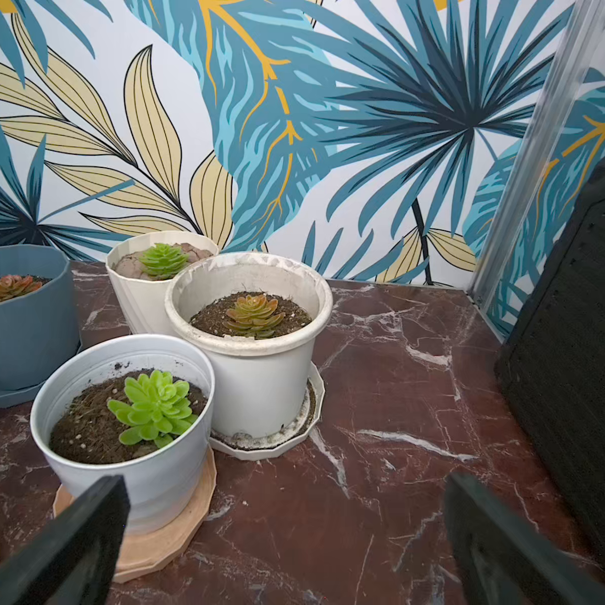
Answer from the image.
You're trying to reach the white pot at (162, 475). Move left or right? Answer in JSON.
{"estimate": "left"}
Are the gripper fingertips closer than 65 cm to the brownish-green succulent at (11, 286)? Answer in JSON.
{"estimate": true}
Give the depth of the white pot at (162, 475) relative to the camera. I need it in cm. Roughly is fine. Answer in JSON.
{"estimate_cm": 23}
